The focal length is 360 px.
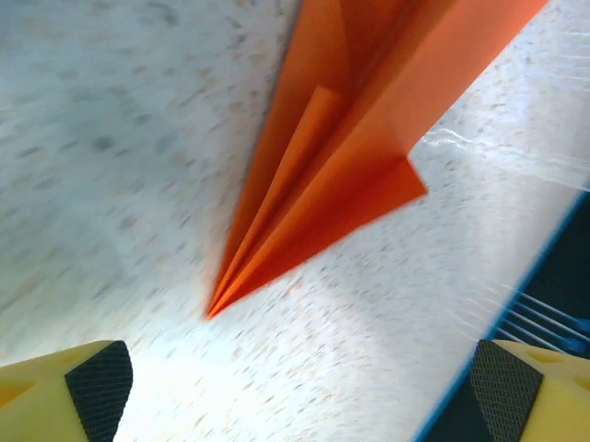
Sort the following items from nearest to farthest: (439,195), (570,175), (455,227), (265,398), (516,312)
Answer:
1. (265,398)
2. (439,195)
3. (455,227)
4. (570,175)
5. (516,312)

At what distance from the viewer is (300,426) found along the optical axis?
239 millimetres

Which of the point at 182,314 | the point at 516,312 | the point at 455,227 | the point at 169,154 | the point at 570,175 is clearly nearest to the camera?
the point at 169,154

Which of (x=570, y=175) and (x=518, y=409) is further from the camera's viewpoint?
(x=570, y=175)

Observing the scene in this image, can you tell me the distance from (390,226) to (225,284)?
0.111 m

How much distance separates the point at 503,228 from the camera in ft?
1.201

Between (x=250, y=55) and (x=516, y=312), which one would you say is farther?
(x=516, y=312)

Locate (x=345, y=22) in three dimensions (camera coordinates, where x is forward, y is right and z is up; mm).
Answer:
(124, 17, 70)

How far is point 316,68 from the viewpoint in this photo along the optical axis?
4.91 inches

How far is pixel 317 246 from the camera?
5.96 inches

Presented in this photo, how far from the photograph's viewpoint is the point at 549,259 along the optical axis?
62.9cm

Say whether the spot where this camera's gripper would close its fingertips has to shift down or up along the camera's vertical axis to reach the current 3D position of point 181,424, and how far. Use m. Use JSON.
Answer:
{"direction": "down", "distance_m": 0.054}

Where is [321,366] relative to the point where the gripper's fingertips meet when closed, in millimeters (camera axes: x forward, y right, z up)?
(130, 14, -54)

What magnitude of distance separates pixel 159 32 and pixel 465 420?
0.654 meters

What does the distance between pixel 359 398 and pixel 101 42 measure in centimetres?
29.0

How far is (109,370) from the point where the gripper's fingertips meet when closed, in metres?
0.046

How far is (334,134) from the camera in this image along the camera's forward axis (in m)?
0.133

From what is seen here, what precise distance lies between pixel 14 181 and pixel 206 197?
0.168 feet

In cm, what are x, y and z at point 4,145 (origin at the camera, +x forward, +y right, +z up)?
(8.0, -6.5, 1.8)

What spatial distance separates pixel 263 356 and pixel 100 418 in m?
0.103

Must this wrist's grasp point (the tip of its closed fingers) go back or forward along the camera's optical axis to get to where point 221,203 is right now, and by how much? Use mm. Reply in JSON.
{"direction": "forward", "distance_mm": 32}

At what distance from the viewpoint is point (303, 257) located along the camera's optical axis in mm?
149

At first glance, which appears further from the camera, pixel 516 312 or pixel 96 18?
pixel 516 312

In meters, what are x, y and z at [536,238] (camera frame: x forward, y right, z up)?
(0.499, 0.336, -0.020)

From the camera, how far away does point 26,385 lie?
0.225ft

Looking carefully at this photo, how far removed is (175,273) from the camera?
0.407 ft
